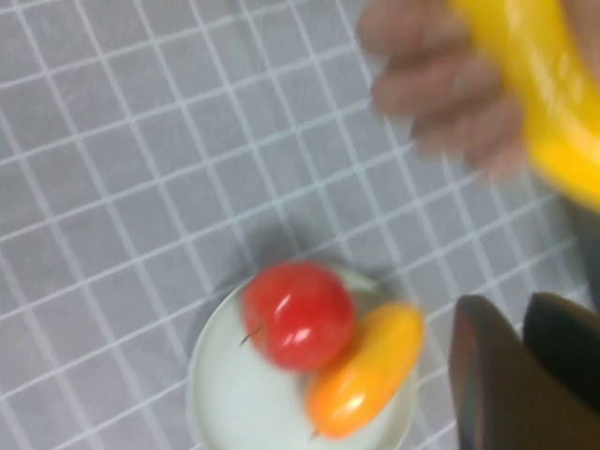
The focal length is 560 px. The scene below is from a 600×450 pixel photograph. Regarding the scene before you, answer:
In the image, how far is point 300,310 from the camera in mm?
389

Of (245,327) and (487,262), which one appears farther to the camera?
(487,262)

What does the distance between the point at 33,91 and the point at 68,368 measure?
7.91 inches

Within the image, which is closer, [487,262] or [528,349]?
[528,349]

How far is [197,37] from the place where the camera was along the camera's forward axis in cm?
46.8

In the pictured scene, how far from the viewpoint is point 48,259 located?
40.6 cm

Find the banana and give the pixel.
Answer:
(540, 84)

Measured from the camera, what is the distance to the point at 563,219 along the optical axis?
56.9 cm

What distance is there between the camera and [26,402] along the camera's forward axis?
0.39m

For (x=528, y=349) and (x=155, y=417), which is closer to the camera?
(x=528, y=349)

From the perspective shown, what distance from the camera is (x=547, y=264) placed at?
0.56 metres

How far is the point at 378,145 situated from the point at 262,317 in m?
0.20

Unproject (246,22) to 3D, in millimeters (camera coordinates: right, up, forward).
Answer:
(-39, 178, 484)

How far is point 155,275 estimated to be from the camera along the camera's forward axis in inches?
16.90

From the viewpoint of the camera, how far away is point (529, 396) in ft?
0.24

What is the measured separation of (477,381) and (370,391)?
1.044 feet

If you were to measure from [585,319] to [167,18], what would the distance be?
43.6cm

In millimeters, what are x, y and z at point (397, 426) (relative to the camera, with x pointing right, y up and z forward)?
(88, -162, 471)
